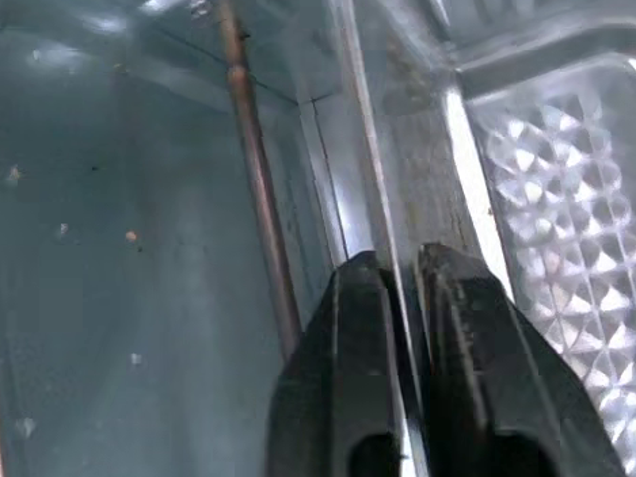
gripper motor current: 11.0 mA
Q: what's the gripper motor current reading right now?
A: the gripper motor current is 11.0 mA.
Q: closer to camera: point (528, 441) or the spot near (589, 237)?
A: Point (528, 441).
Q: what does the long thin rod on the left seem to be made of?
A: it looks like a brownish, copper-coloured metal.
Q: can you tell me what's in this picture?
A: a close-up of two black gripper fingers on either side of a thin upright edge, with a smooth grey surface dotted with crumbs and a brownish rod on the left, and a shiny silver surface with a raised diamond pattern on the right.
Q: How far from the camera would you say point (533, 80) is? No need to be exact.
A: 22 centimetres.
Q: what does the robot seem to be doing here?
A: gripping a thin upright edge
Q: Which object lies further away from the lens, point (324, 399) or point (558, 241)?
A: Point (558, 241).
